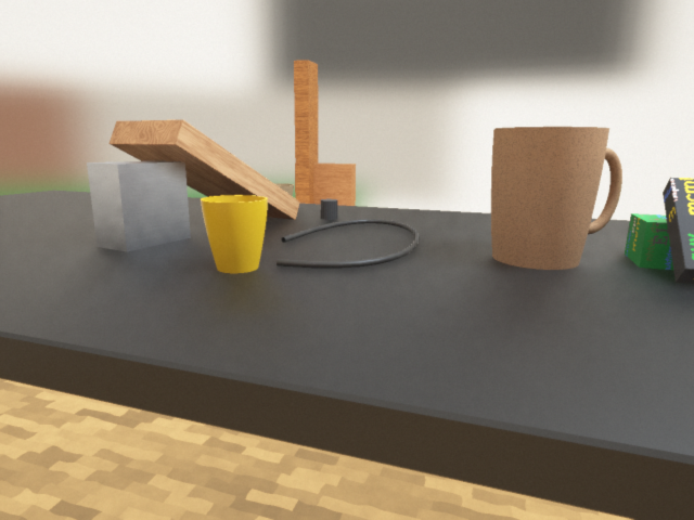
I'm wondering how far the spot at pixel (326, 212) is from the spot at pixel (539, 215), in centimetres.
31.8

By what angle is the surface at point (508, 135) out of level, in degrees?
89

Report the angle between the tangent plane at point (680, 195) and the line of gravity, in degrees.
47

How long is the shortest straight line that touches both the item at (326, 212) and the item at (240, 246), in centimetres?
24.2

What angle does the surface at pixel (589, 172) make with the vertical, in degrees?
3

